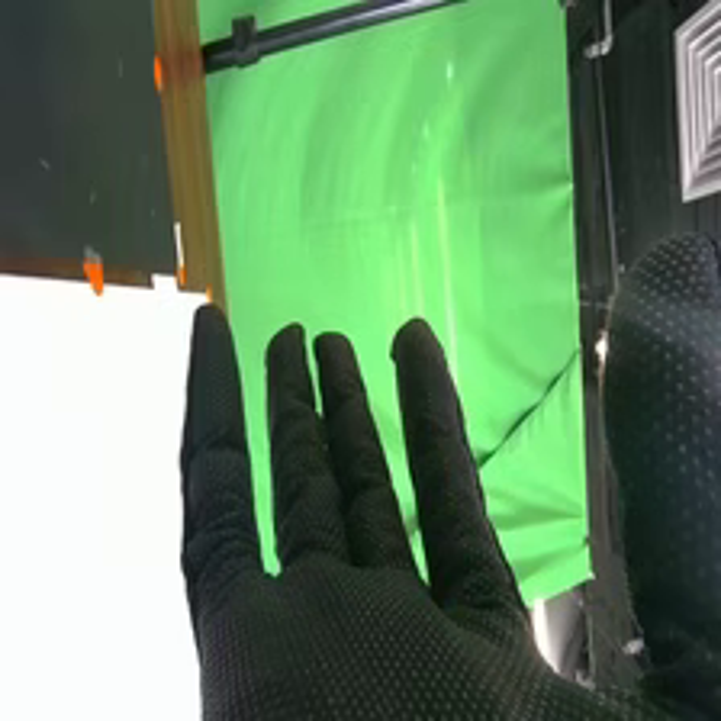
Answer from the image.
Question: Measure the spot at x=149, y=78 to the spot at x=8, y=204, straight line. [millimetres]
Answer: ~165 mm

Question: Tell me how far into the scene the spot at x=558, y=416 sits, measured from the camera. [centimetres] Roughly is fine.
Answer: ~120 cm

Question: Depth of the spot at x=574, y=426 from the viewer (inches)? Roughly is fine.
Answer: ~47 in

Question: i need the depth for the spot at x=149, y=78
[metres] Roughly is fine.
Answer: ~0.32 m

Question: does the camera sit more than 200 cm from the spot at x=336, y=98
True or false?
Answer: false

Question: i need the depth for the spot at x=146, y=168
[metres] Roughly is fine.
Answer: ~0.30 m

